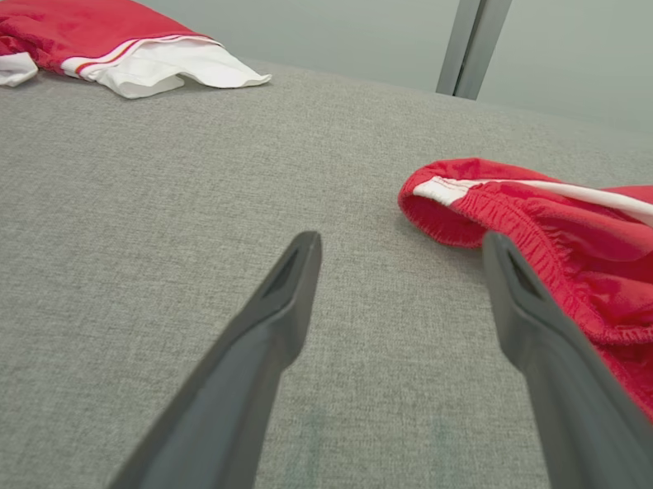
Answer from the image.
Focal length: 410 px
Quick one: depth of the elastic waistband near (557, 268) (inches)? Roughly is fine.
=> Approximately 7 in.
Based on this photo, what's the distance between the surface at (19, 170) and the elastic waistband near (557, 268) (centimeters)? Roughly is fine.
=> Approximately 28 cm.
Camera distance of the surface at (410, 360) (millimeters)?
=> Approximately 170 mm.
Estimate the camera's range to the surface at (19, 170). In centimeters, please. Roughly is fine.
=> Approximately 23 cm.
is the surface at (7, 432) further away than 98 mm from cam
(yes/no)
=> Yes.
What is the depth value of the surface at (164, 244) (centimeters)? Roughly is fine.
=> Approximately 20 cm.
